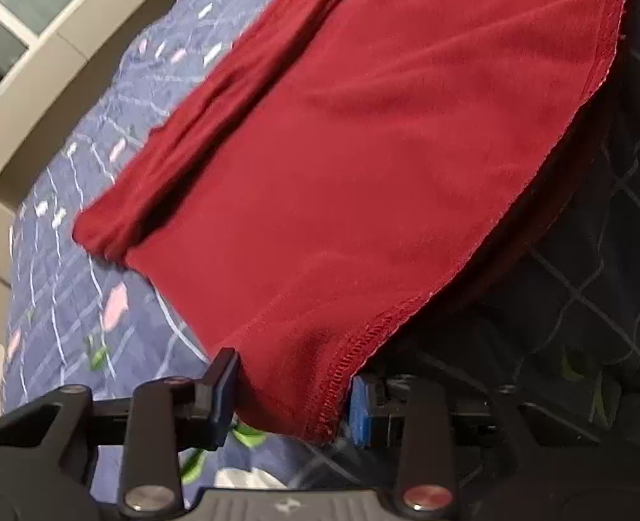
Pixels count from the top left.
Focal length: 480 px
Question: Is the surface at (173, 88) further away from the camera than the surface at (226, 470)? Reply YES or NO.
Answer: YES

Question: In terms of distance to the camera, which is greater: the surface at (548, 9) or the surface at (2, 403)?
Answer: the surface at (2, 403)

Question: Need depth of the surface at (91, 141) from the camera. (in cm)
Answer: 97 centimeters

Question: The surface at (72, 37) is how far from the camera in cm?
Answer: 158 centimeters

